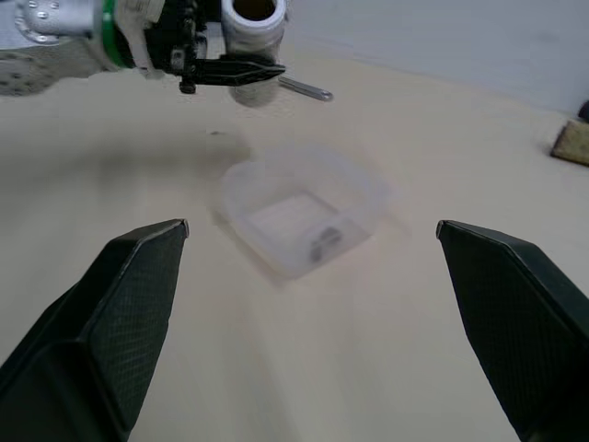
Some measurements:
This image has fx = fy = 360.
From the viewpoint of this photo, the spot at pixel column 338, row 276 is 28.4 cm away.
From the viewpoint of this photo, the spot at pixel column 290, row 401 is 19.6 cm away.
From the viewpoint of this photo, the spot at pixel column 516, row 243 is 7.3 cm away.
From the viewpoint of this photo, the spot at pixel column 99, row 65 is 29.5 cm away.
